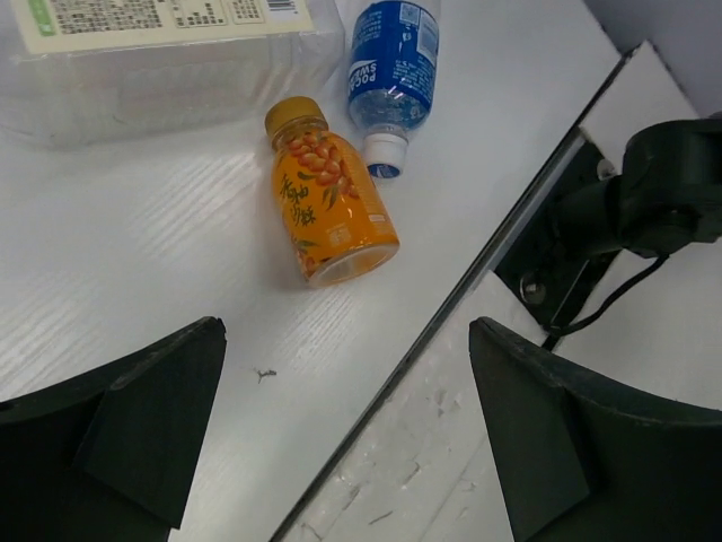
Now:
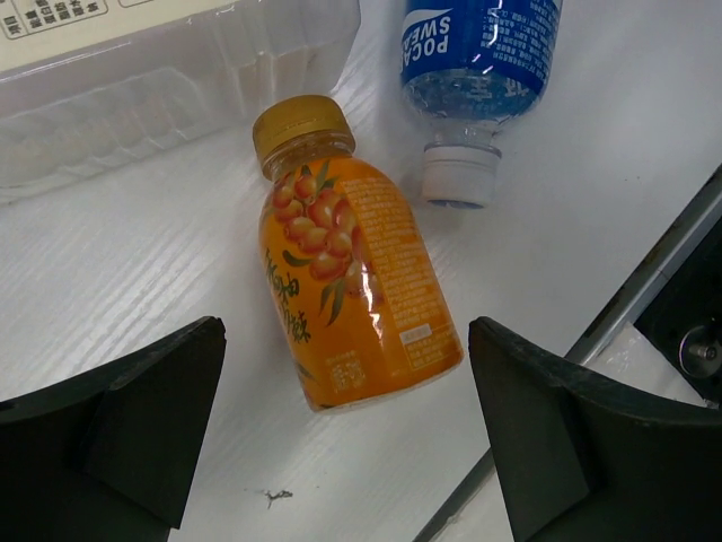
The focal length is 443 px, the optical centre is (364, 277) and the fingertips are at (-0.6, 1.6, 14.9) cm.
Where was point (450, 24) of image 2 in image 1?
[376, 67]
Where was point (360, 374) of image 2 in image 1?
[348, 235]
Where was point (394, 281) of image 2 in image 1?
[363, 190]
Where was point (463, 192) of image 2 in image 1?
[390, 160]
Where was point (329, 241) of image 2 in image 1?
[327, 165]
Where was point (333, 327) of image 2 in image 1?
[330, 211]
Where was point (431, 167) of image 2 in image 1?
[371, 145]
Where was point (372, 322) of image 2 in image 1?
[354, 207]
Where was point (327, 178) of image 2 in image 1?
[322, 136]
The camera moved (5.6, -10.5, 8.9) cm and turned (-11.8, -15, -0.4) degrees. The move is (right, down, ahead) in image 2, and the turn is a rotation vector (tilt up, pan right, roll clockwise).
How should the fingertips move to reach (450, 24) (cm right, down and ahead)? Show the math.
In image 1: (376, 67)
Lens distortion: small
With the camera's turn undone = (376, 67) rotated by (11.8, 15, 0.4) degrees = (508, -73)
Parallax in y = -73 - 24 = -97 px
Pixels from centre = -73 - 277 = -350 px
Depth = (focal length × move down - pixels from centre × move ahead) / parallax = (443 × (-10.5) - (-350) × 8.9) / (-97) = (-4651.5 - (-3115)) / (-97) = -1536.5 / (-97) = 15.8 cm
Right of the camera = (x - centre x) × depth / focal length = (450 - 364) × 15.8 / 443 = 3.1 cm
Down from the camera = (y - centre y) × depth / focal length = (24 - 277) × 15.8 / 443 = -9.0 cm
Offset = (right, down, depth) - fingertips = (3.1, -9.0, 15.8) - (-0.6, 1.6, 14.9) = (3.7, -10.6, 0.9) cm
Between the fingers? no
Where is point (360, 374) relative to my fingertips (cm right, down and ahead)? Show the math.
In image 1: (348, 235)
Lens distortion: small
With the camera's turn undone = (348, 235) rotated by (11.8, 15, 0.4) degrees = (469, 137)
Parallax in y = 137 - 374 = -237 px
Pixels from centre = 137 - 277 = -140 px
Depth = (focal length × move down - pixels from centre × move ahead) / parallax = (443 × (-10.5) - (-140) × 8.9) / (-237) = (-4651.5 - (-1246)) / (-237) = -3405.5 / (-237) = 14.4 cm
Right of the camera = (x - centre x) × depth / focal length = (360 - 364) × 14.4 / 443 = -0.1 cm
Down from the camera = (y - centre y) × depth / focal length = (374 - 277) × 14.4 / 443 = 3.2 cm
Offset = (right, down, depth) - fingertips = (-0.1, 3.2, 14.4) - (-0.6, 1.6, 14.9) = (0.5, 1.6, -0.5) cm
Between the fingers? yes
